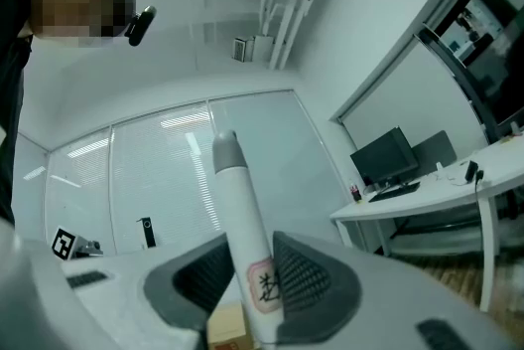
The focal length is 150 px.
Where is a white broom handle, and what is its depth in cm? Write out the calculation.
Pixel: (241, 226)
Endpoints: (228, 242), (265, 233)
Size in the image = sqrt((265 - 228)^2 + (242 - 233)^2) = 38 px
Physical size: about 2.3 cm
Distance from the camera = focal length * physical size / size in the image = 150 * 2.3 / 38 = 9.1 cm
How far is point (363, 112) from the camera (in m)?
1.442
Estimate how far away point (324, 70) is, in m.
1.623
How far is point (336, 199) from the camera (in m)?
1.456
